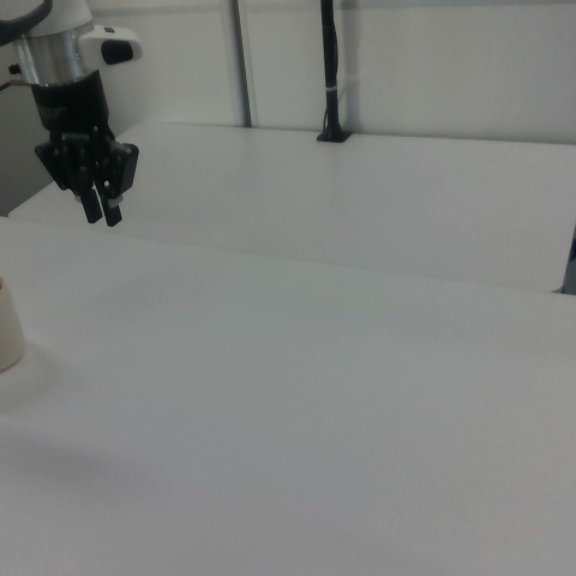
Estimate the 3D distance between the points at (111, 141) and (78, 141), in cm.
3.9
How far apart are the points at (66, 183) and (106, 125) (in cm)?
10.0
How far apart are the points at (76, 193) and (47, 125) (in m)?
0.10
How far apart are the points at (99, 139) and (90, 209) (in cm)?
10.6
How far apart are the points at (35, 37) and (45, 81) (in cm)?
4.3
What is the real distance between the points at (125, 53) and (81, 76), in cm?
5.2
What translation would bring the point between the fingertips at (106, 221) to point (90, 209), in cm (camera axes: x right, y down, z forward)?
-1.8, -1.4, -0.6
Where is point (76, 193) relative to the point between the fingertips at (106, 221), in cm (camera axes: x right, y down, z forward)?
-3.2, -3.1, -2.1
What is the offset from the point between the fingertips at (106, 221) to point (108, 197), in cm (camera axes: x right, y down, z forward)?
1.0, -2.4, -4.2
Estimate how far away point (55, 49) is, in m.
0.73
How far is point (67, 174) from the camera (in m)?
0.84
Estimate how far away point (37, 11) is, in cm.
67.9
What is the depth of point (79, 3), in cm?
73.5
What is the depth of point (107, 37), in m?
0.75
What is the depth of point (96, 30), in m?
0.75
